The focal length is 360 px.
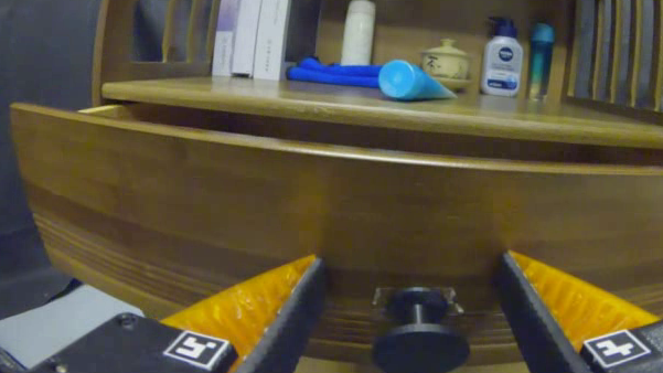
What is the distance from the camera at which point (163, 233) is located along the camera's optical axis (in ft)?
0.536

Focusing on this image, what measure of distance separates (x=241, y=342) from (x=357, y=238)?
7.0 centimetres

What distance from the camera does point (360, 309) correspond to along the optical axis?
6.24 inches

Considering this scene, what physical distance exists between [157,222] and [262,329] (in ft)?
0.301

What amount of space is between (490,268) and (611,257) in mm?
64

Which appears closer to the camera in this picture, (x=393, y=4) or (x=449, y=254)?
(x=449, y=254)

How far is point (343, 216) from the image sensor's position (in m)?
0.140

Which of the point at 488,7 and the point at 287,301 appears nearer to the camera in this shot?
the point at 287,301

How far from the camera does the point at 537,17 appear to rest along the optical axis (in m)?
0.417

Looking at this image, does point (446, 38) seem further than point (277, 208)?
Yes

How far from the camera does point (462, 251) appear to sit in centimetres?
13.8

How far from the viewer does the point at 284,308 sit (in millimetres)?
115

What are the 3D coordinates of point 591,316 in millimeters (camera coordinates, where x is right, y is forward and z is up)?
(75, 82, -52)

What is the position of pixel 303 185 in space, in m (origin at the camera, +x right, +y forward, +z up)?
(-0.011, 0.138, 0.000)

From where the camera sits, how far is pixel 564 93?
435 millimetres

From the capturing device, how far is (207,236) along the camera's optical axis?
158 mm

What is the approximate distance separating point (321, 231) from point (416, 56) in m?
0.427

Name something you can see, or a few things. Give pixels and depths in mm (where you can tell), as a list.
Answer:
- white pump bottle (359, 22)
- countertop (581, 125)
- white-and-blue bottle (501, 57)
- small lidded jar (446, 57): 417 mm
